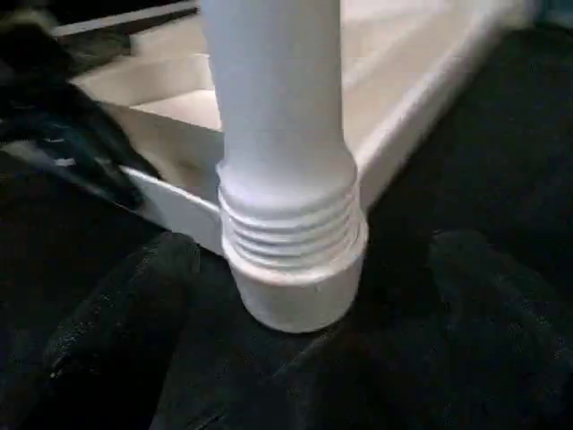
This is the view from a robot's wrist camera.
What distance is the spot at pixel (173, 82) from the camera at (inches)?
12.7 inches
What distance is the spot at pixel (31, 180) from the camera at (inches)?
9.7 inches
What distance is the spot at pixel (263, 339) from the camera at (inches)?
5.4 inches
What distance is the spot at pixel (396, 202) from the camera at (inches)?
7.9 inches
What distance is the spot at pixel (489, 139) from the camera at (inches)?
10.0 inches
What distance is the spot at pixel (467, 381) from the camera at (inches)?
4.8 inches
